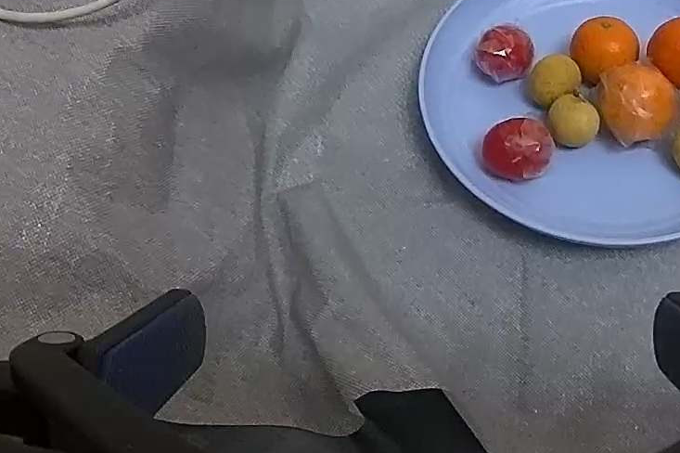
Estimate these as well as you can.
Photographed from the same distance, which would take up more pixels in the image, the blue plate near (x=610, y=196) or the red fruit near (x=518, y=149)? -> the blue plate
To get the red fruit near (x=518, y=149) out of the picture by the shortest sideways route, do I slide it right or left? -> right
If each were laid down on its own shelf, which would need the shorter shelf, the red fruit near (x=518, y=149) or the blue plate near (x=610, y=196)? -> the red fruit
